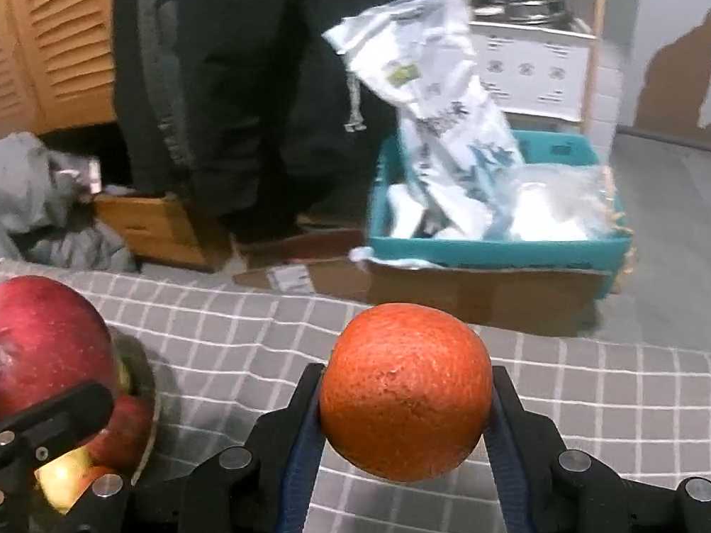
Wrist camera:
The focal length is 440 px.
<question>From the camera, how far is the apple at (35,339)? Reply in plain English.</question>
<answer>The camera sees the apple at (35,339) at a depth of 10.7 centimeters.</answer>
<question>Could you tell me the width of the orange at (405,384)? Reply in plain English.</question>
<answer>To grasp the orange at (405,384), the gripper must open about 3.9 centimeters.</answer>
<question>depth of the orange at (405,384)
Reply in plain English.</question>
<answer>The camera is separated from the orange at (405,384) by 9.0 centimeters.</answer>
